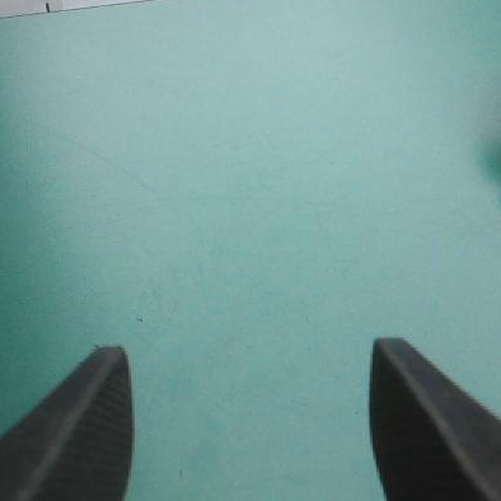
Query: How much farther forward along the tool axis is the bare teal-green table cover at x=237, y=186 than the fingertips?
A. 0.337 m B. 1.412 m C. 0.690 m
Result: A
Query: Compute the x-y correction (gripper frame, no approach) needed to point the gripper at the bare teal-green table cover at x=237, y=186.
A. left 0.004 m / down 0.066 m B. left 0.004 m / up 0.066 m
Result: A
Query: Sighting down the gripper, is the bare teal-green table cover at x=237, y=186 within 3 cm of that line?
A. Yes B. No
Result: B
